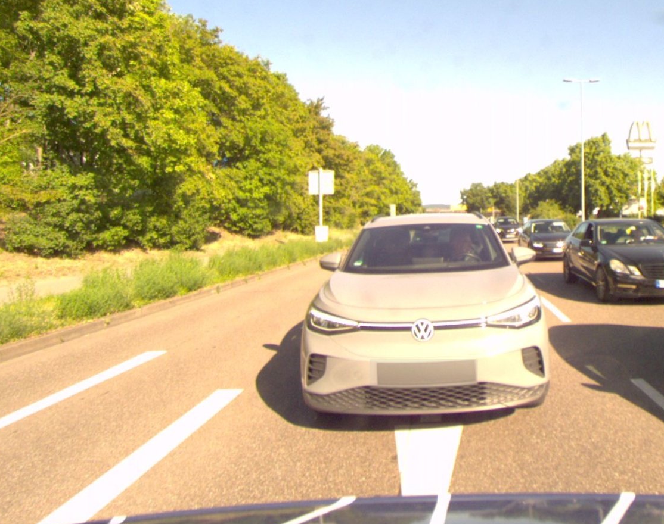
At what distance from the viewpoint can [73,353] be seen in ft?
28.2

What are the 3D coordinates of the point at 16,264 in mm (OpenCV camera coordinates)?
(-7646, -19, 15766)

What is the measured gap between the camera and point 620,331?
23.5 feet

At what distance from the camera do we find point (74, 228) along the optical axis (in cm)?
1667

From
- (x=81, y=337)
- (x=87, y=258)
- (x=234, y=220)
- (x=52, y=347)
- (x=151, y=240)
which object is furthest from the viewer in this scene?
(x=234, y=220)

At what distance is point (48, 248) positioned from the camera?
16.3 meters

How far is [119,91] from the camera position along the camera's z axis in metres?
14.8

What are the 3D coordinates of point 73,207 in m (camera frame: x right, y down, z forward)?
(-6.66, -1.54, 16.35)

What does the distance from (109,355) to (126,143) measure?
903cm

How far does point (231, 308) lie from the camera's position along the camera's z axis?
12065mm

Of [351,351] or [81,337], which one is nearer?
[351,351]

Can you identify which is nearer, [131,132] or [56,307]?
[56,307]

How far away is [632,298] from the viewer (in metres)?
8.17

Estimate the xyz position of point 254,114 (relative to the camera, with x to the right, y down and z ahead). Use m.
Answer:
(-3.99, -8.36, 31.52)

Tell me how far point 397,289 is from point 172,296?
25.9 feet

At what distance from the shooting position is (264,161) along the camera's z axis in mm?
29615

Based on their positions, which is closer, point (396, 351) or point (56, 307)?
point (396, 351)

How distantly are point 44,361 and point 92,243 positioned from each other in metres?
10.8

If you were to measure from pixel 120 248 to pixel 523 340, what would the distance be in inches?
735

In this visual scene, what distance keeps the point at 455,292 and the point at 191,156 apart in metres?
19.0

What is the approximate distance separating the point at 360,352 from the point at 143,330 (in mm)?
7009

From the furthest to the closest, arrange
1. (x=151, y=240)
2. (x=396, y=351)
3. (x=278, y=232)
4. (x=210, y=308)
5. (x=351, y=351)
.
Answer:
(x=278, y=232), (x=151, y=240), (x=210, y=308), (x=351, y=351), (x=396, y=351)

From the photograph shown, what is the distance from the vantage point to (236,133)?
28.6 m
